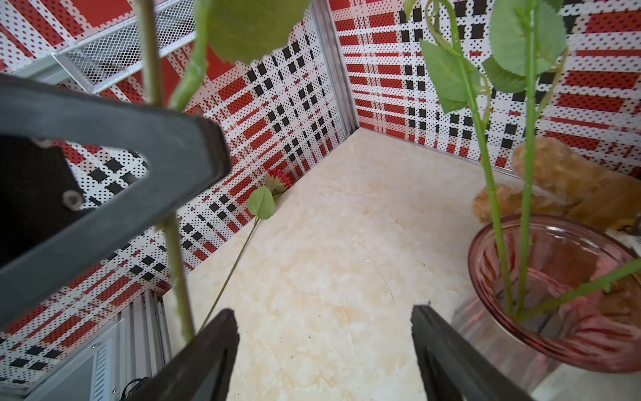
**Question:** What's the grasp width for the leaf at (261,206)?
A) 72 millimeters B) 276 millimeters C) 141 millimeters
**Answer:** A) 72 millimeters

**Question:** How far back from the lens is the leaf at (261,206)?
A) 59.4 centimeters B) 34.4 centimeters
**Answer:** A) 59.4 centimeters

